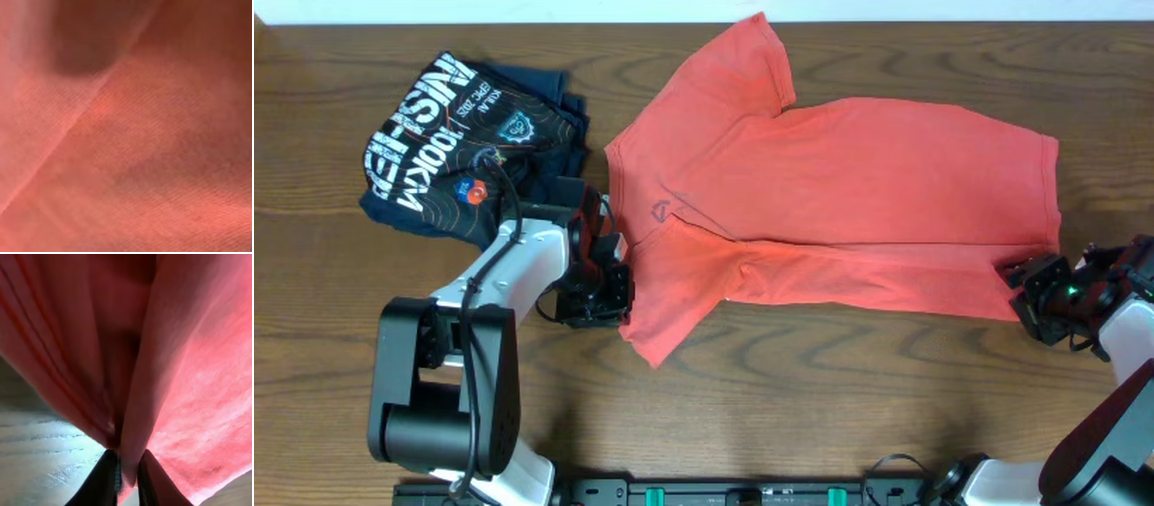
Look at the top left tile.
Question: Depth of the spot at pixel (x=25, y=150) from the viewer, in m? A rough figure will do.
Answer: around 0.15m

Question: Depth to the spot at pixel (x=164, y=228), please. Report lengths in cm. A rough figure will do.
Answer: around 14cm

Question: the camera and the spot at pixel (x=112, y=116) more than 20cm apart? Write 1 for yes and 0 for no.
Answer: 0

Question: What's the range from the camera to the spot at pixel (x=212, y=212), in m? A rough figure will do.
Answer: around 0.13m

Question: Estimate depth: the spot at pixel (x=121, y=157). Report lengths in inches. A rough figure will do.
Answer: around 5in

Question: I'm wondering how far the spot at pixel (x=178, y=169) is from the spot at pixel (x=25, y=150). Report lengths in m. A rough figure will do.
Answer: around 0.05m

